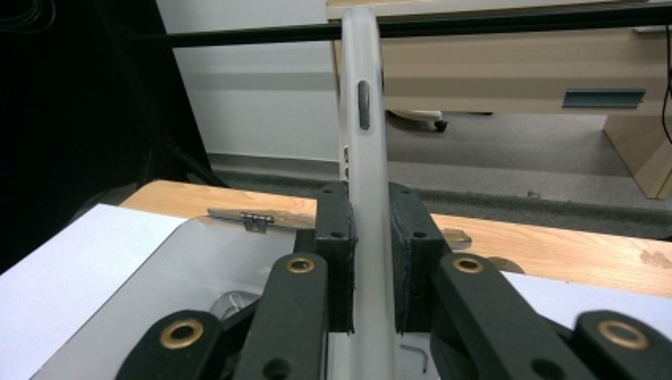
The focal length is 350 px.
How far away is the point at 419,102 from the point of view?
53.18 inches

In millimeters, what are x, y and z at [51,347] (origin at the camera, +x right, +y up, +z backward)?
(-265, -148, -320)

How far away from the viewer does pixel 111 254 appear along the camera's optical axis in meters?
0.418

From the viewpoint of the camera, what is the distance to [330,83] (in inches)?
54.12

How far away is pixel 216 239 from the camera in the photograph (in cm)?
30.5

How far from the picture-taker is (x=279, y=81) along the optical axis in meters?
1.429

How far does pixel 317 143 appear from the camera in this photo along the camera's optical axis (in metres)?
1.568

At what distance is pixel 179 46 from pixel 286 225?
1.093 metres

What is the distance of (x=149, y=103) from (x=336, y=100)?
0.731 meters

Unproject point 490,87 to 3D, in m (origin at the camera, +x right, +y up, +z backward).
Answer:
(0.560, 0.367, -1.235)

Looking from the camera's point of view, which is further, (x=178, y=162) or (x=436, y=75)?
(x=178, y=162)

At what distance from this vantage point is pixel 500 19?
2.688ft

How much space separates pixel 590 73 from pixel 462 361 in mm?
1379

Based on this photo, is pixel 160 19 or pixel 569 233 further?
pixel 160 19

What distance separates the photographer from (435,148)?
5.772ft

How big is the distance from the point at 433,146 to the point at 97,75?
1.470 metres

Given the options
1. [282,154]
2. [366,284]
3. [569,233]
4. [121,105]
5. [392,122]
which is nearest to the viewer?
[366,284]

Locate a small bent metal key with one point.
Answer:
(420, 352)
